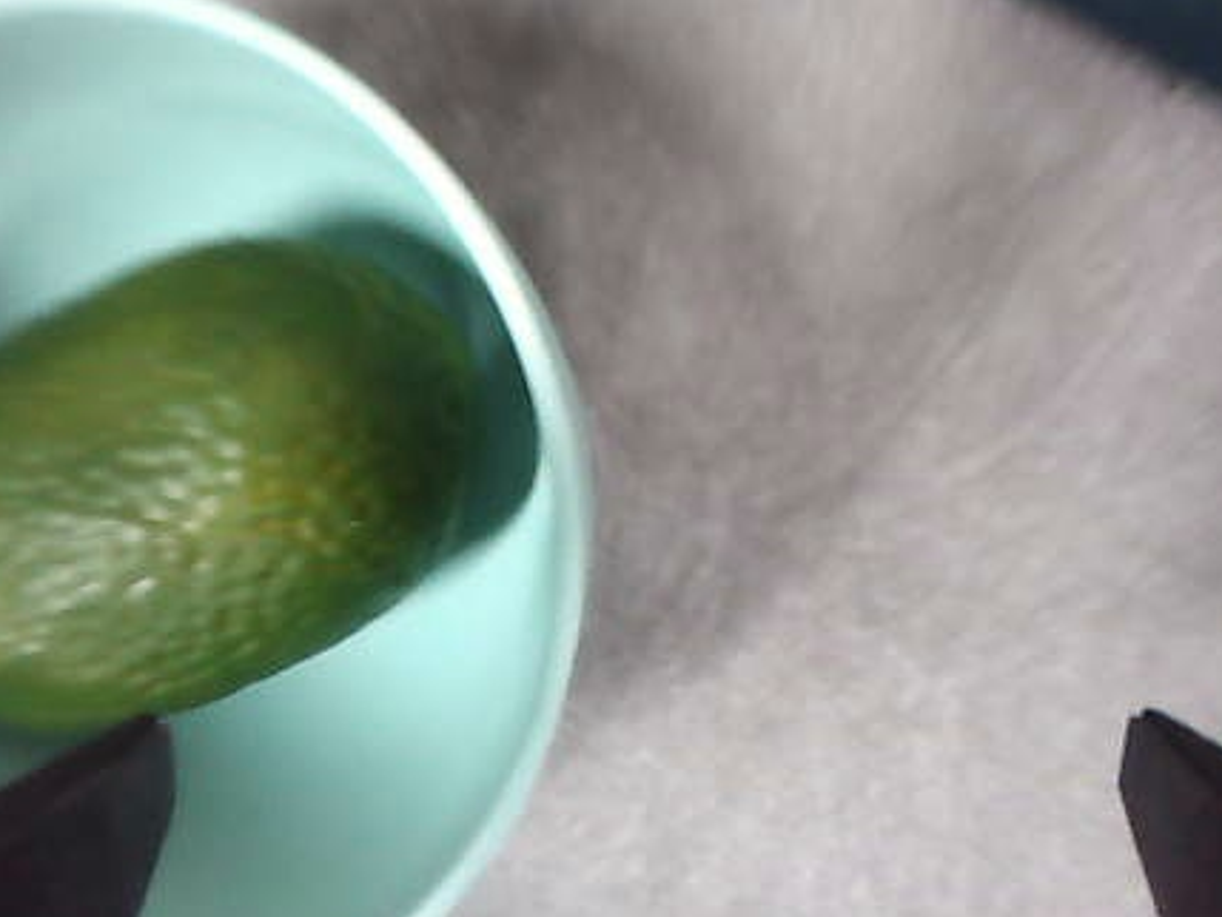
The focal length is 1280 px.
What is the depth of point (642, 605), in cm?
18.9
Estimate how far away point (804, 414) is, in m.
0.18
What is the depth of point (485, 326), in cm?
18.6
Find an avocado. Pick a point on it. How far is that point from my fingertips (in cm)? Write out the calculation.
Where the fingertips would meet: at (656, 754), depth ≈ 12.3 cm
Avocado: at (169, 514), depth ≈ 13.8 cm
Forward = object depth - fingertip depth = 13.8 - 12.3 = 1.5 cm
Right of the fingertips ≈ -5.2 cm
Down from the fingertips ≈ -2.2 cm
Total distance = √(forward² + right² + down²) = √(1.5² + (-5.2)² + (-2.2)²) = 5.8 cm
